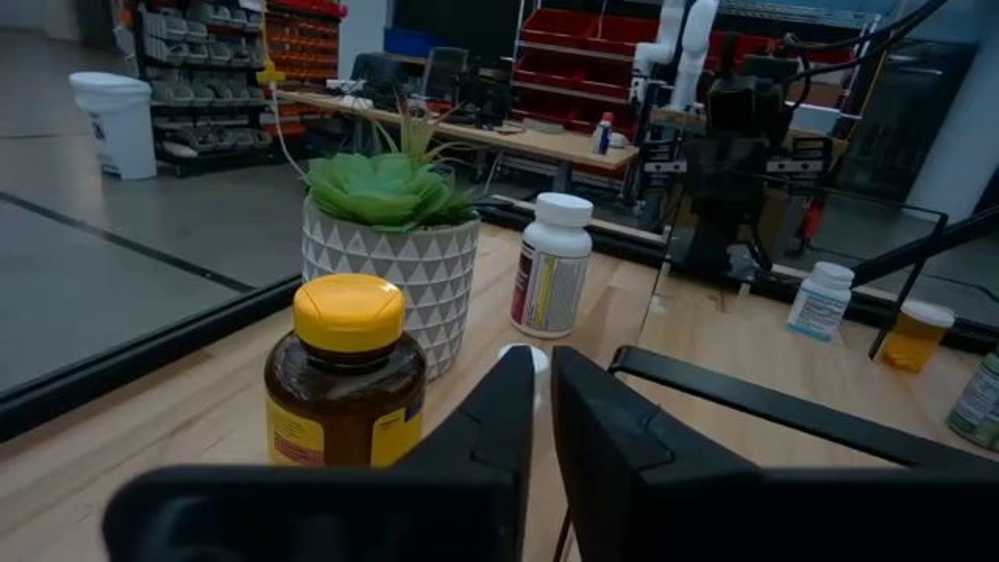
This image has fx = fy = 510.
Determine whether the gripper is lined up with the yellow cap @ [348, 303] to a tolerance of 37 millimeters.
A. No
B. Yes
Answer: A. No
What's the spacing between the jaw tips and the white bottle @ [556, 247]?
A. 525 millimeters
B. 351 millimeters
C. 783 millimeters
Answer: B. 351 millimeters
how far forward along the tool axis is the yellow cap @ [348, 303] relative to the finger tips
A. 41 millimeters
B. 63 millimeters
C. 98 millimeters
D. 27 millimeters
Answer: C. 98 millimeters
